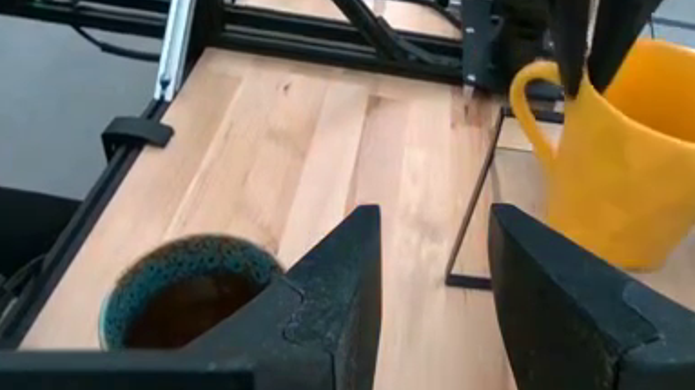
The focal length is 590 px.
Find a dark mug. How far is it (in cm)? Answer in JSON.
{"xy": [195, 282], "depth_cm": 35.2}
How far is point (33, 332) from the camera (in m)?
0.396
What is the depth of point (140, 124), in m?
0.560
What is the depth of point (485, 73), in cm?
66.3
